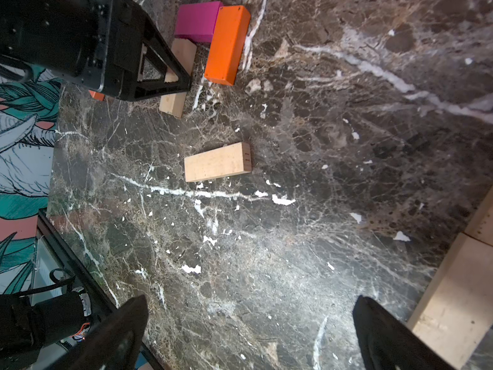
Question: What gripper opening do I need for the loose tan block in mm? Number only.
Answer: 26

